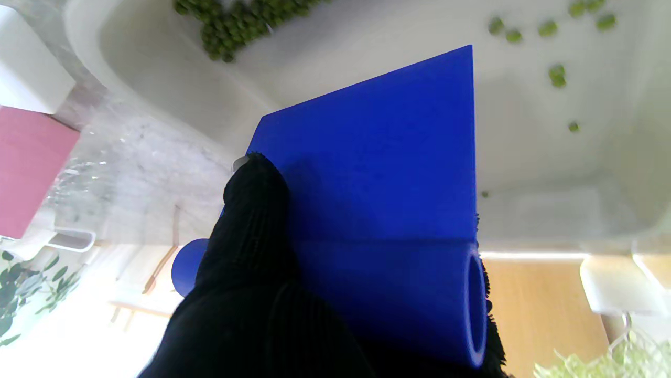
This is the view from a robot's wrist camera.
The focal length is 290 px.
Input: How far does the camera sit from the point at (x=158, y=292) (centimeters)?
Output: approx. 71.8 centimeters
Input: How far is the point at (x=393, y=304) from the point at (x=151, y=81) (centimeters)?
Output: approx. 14.7 centimeters
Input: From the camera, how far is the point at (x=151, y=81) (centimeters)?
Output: approx. 13.8 centimeters
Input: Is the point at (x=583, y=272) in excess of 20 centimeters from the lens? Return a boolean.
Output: true
